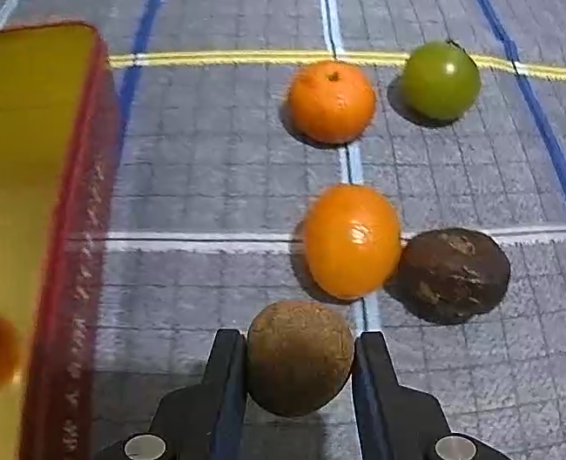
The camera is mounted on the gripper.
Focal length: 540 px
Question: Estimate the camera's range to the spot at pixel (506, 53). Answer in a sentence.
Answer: The camera is 0.276 metres from the spot at pixel (506, 53).

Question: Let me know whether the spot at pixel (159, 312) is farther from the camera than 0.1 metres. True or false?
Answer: true

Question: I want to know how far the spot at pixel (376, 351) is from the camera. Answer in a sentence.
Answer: The depth is 0.106 metres.

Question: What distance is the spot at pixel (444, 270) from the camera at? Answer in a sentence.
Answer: The depth is 0.169 metres.

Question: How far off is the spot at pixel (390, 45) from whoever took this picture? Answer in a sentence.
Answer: It's 0.274 metres away.

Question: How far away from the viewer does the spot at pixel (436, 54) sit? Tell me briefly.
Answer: Approximately 0.222 metres.

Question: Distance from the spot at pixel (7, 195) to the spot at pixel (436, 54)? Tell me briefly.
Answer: 0.200 metres

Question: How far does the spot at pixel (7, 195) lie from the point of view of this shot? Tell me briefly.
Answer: Maybe 0.212 metres.

